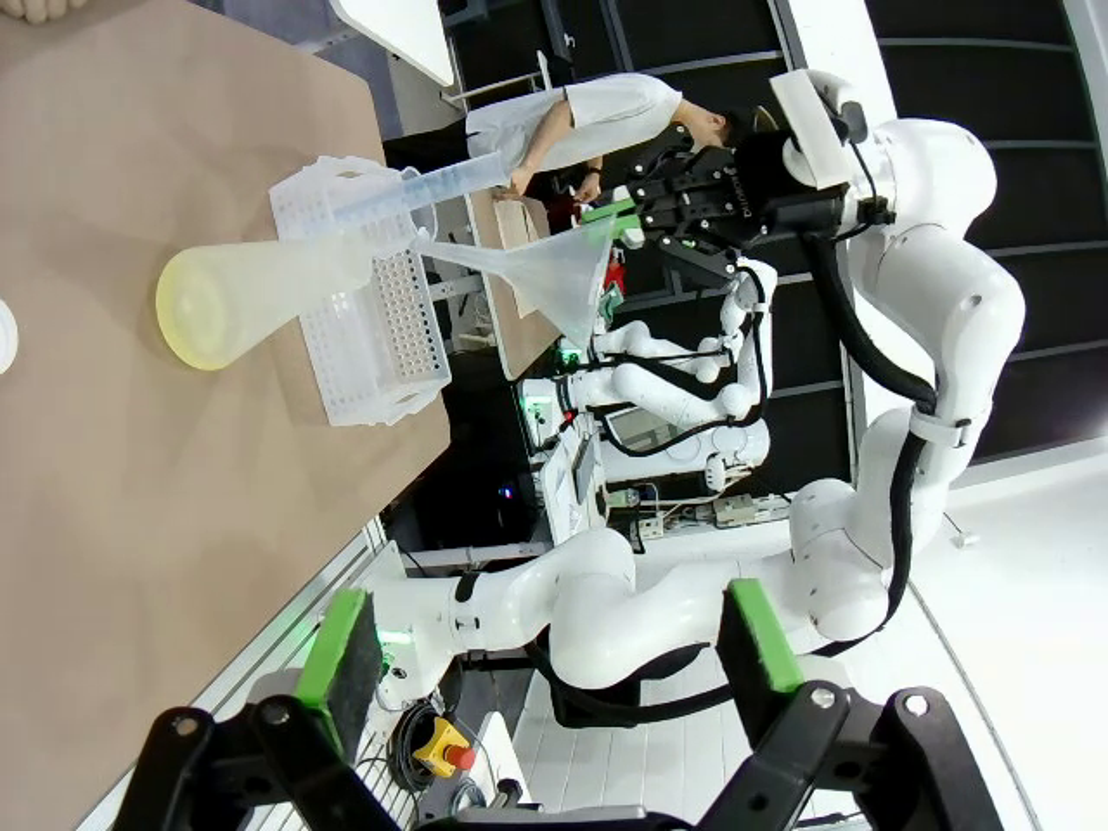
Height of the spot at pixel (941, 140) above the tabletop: 621 millimeters
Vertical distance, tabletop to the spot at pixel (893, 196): 559 millimeters
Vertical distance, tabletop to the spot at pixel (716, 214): 419 millimeters
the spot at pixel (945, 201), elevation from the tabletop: 617 millimeters
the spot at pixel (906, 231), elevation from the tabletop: 576 millimeters
